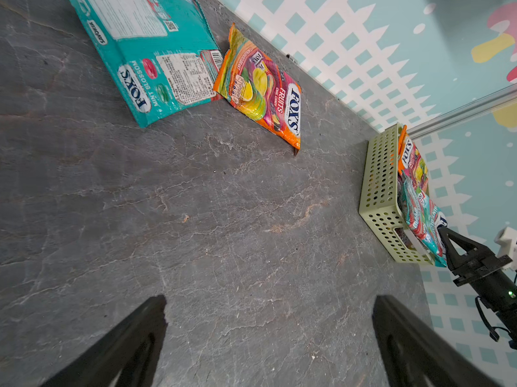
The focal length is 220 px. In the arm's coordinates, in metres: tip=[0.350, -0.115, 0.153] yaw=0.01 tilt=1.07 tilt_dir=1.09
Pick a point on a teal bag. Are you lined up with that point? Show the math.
Teal bag: at (155, 67)
Going straight down, the gripper lands at: (163, 300)
Gap right in the picture: about -0.054 m
Gap up in the picture: about 0.203 m
Picture right, in the arm's axes = (cos(yaw), sin(yaw)) = (cos(0.01), sin(0.01)) = (1.000, 0.010)
Picture up, in the arm's axes = (-sin(yaw), cos(yaw)) = (-0.010, 1.000)
Move = gap right * picture right + gap up * picture up = -0.054 * (1.000, 0.010) + 0.203 * (-0.010, 1.000) = (-0.056, 0.202) m
Target = tip + move = (0.350, -0.115) + (-0.056, 0.202) = (0.294, 0.087) m
Length of the move = sqrt((-0.056)^2 + 0.202^2) = 0.210 m
Lined up (within 0.02 m)? 0.210 >= 0.02, so no
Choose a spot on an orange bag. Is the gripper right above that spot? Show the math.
Orange bag: at (262, 94)
Going straight down, the gripper lands at: (163, 300)
Gap right in the picture: about 0.087 m
Gap up in the picture: about 0.261 m
Picture right, in the arm's axes = (cos(yaw), sin(yaw)) = (cos(0.01), sin(0.01)) = (1.000, 0.010)
Picture up, in the arm's axes = (-sin(yaw), cos(yaw)) = (-0.010, 1.000)
Move = gap right * picture right + gap up * picture up = 0.087 * (1.000, 0.010) + 0.261 * (-0.010, 1.000) = (0.084, 0.262) m
Target = tip + move = (0.350, -0.115) + (0.084, 0.262) = (0.434, 0.147) m
Length of the move = sqrt(0.084^2 + 0.262^2) = 0.275 m
Lined up (within 0.02 m)? 0.275 >= 0.02, so no
